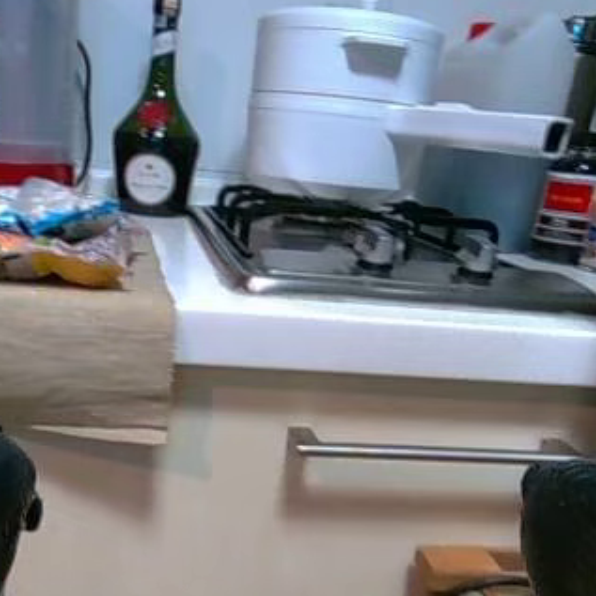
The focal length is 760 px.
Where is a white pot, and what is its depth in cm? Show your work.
Position in the image: (328, 49)
Endpoints: (258, 45), (439, 61)
Size in pixels = √((439 − 258)² + (61 − 45)²) = 182 px
Real size ≈ 17.7 cm
Depth = focal length × real size / size in pixels = 760 × 17.7 / 182 = 73.9 cm
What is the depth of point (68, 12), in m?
0.746
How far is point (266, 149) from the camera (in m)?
0.766
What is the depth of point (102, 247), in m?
0.445
